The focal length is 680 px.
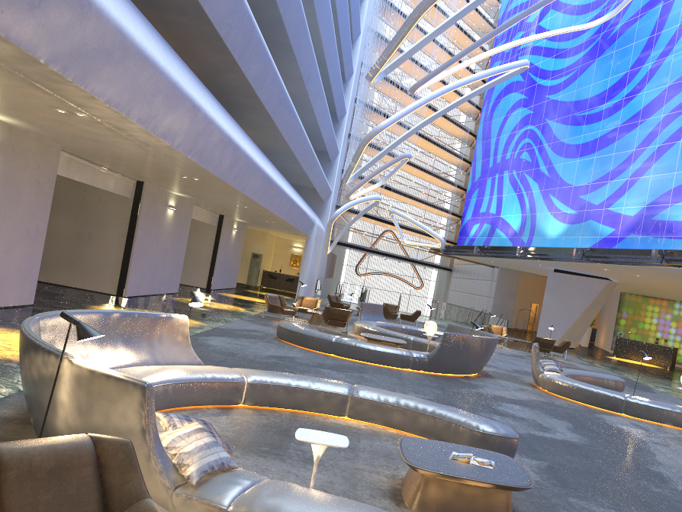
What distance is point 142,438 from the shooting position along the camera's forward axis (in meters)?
4.20

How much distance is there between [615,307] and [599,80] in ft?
48.0

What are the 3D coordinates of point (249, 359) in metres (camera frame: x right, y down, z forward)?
(-1.67, 1.89, 12.28)

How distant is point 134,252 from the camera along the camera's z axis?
791 inches

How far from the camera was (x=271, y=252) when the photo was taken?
4623 centimetres

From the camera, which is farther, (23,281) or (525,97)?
(525,97)

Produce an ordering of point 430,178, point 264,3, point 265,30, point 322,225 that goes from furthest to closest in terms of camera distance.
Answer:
point 430,178 > point 322,225 > point 265,30 > point 264,3

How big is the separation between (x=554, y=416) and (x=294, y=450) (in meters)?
6.81

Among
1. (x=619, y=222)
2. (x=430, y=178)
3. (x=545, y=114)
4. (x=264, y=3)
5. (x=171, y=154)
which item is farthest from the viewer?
(x=430, y=178)

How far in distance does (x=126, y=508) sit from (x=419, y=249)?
55.8 m

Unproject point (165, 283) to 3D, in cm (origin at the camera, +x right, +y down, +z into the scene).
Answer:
(-608, 96, 2367)

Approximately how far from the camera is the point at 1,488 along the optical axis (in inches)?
126

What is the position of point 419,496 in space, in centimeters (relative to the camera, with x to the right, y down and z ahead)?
(67, 204, 568)

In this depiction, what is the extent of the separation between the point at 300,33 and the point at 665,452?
1628 cm

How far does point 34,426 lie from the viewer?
521 centimetres

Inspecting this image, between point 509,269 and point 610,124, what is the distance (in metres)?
19.7

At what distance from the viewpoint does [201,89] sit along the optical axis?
12.8m

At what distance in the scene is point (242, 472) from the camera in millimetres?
4536

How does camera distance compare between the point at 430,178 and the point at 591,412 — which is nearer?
the point at 591,412

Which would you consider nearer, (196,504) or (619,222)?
(196,504)

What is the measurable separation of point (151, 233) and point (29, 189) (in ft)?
25.2

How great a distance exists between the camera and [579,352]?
3423 cm

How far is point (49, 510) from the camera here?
10.9 ft
